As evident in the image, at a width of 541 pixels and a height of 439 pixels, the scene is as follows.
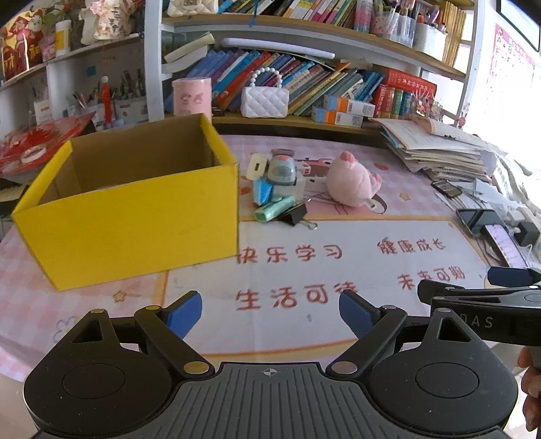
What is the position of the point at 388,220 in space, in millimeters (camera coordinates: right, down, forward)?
(192, -22, 385)

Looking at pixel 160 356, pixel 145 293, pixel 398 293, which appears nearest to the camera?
pixel 160 356

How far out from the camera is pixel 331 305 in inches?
10.00

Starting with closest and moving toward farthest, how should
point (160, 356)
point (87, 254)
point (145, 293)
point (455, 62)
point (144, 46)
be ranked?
point (160, 356)
point (87, 254)
point (145, 293)
point (144, 46)
point (455, 62)

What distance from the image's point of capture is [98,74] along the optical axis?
0.649m

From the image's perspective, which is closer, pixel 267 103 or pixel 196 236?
pixel 196 236

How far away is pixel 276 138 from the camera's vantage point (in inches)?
24.48

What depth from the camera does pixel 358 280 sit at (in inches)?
11.13

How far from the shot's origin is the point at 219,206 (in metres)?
0.242

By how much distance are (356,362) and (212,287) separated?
21.6 centimetres

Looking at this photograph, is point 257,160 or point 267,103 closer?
point 257,160

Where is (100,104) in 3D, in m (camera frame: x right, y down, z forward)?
(-0.573, -0.433, 0.617)

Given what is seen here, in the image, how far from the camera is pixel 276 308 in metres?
0.247

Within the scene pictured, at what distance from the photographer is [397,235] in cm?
35.7

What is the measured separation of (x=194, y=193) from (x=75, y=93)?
2.690ft

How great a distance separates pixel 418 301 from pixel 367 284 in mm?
71

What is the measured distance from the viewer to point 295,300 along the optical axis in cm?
25.7

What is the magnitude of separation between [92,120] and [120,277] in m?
0.610

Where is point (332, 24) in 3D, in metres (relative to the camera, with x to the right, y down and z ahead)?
(0.169, -0.579, 0.505)

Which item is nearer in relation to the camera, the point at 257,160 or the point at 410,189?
the point at 257,160

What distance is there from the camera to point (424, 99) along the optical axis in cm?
62.1

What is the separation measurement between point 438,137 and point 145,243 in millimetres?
654

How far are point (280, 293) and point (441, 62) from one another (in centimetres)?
80.2
